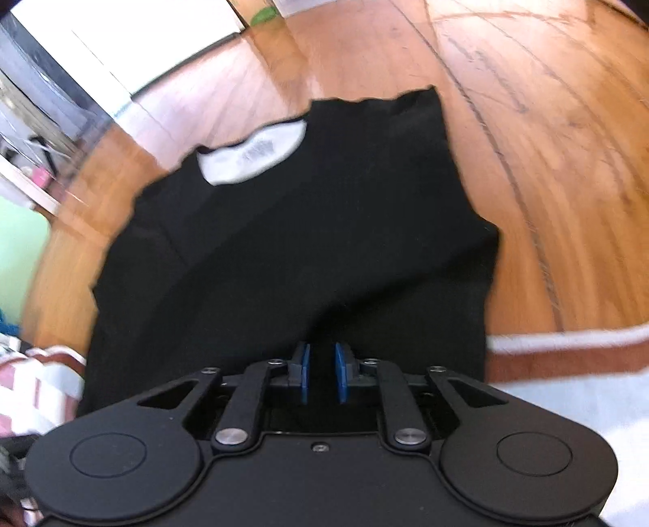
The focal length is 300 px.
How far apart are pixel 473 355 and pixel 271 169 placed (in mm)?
238

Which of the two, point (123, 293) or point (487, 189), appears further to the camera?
point (123, 293)

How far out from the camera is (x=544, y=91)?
200 millimetres

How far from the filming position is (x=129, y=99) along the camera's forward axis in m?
1.06

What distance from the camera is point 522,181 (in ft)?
0.58

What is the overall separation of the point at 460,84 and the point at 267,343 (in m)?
0.31

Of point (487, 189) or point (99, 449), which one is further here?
point (487, 189)

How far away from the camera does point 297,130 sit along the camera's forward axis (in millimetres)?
296

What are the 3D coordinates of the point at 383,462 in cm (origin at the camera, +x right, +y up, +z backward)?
(1.3, -3.4, -5.0)

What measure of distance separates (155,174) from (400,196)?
16.10 inches

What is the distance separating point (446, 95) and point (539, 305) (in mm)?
228

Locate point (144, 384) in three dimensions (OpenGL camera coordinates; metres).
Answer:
(-0.127, -0.073, -0.188)

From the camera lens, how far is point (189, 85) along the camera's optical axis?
2.059 ft

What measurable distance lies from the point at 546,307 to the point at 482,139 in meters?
0.15

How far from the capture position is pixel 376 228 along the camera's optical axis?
192 mm

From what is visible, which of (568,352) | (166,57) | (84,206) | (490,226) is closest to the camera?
(568,352)

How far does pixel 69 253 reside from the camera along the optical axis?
488 millimetres

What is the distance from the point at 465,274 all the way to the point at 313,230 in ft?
0.36

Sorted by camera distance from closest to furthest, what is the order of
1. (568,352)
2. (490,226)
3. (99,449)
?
(99,449)
(568,352)
(490,226)

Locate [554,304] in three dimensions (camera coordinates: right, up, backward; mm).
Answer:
(139, -12, -138)

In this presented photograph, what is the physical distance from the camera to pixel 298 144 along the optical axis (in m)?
0.28

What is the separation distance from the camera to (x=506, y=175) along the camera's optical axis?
184mm
